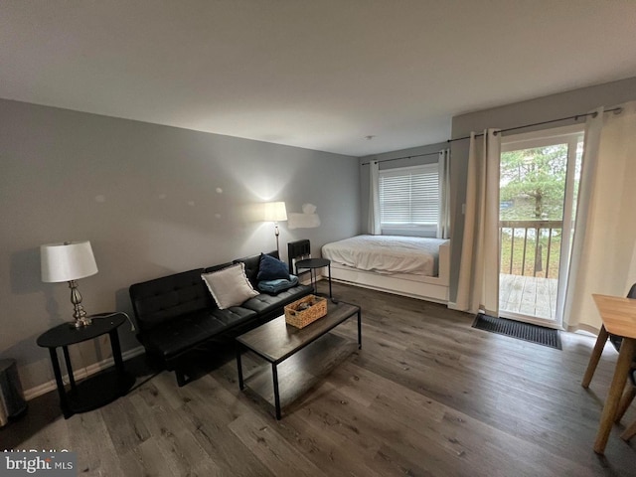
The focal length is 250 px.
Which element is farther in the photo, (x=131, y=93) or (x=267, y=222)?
(x=267, y=222)

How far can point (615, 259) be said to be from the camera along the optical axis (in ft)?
7.36

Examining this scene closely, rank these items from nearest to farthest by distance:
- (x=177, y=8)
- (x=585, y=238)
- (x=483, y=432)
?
(x=177, y=8), (x=483, y=432), (x=585, y=238)

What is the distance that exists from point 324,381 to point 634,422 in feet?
6.13

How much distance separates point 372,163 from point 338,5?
4.14 meters

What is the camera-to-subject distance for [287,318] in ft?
7.19

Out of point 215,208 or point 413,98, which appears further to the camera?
point 215,208

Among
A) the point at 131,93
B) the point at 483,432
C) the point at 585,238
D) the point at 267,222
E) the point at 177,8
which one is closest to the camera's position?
the point at 177,8

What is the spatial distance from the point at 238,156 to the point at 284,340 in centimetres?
248

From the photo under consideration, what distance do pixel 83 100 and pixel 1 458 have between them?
248cm

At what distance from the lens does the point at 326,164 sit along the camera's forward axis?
182 inches

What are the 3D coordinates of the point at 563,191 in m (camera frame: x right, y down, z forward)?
(2.50, -0.48, 2.52)

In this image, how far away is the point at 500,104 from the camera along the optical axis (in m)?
2.62

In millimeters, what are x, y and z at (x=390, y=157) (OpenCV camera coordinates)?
(1456, -1636, 5000)

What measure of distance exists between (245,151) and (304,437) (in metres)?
3.18

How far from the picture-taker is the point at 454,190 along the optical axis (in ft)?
10.1

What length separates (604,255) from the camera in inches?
90.1

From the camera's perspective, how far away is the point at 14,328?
6.33 feet

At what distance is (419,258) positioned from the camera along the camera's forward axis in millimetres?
3449

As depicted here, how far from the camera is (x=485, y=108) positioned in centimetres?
272

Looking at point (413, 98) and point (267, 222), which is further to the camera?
point (267, 222)

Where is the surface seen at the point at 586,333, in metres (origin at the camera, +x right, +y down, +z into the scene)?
(2.71, 0.96, 2.50)

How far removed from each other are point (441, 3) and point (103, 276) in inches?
126
